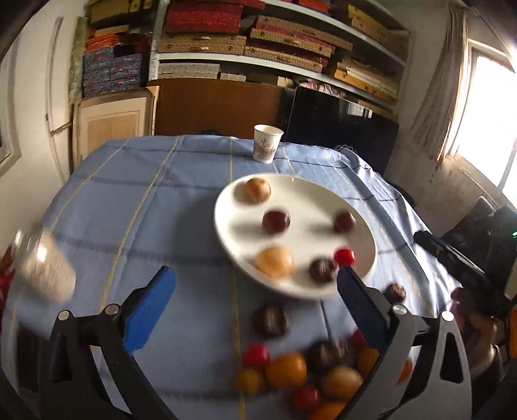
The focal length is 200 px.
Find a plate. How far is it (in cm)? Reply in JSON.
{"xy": [362, 226], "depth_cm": 31.2}
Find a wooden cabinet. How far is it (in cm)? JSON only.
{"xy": [213, 107], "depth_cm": 110.1}
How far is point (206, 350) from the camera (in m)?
0.160
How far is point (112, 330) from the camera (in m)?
0.050
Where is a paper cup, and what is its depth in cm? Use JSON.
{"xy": [267, 144], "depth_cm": 45.5}
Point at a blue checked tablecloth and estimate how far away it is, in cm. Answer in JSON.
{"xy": [136, 207], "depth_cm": 28.9}
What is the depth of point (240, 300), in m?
0.211
